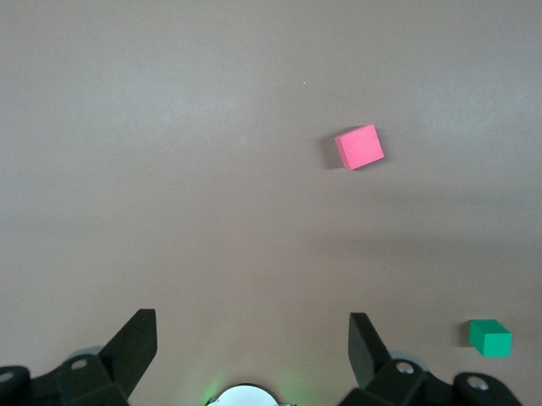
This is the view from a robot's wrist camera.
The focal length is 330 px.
> Camera-to-green cube near (491, 337) range? (Unit: centimeters) Just the number.
61.4
> Is point (146, 324) or is point (424, 42) the farther one from the camera?
point (424, 42)
> Distance of the red cube near (359, 146) from the lens? (Unit: centimeters) Just the number.
55.0
> Range to point (396, 135)? (Unit: centimeters) Just the number.
59.9
> Point (87, 27) — depth? (Unit: centimeters) Just the number.
58.4
